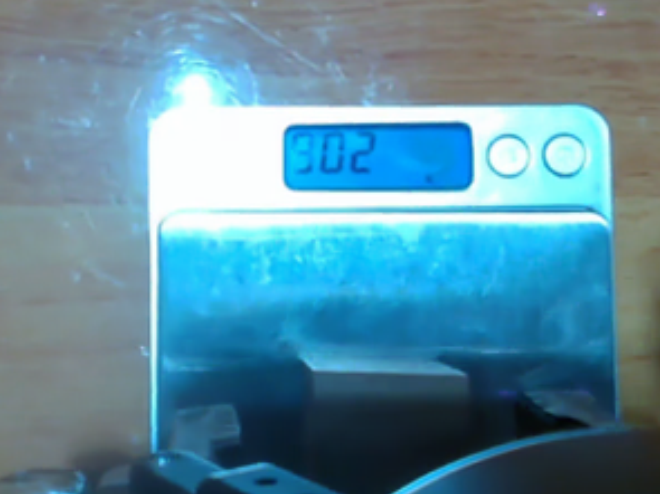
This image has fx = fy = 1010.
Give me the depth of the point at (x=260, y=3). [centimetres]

about 24.4 cm

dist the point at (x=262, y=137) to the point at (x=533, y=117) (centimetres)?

about 6.2 cm

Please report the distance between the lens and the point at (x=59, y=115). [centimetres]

about 23.8 cm

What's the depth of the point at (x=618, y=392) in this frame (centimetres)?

about 23.9 cm

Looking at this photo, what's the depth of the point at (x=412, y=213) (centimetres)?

about 23.5 cm

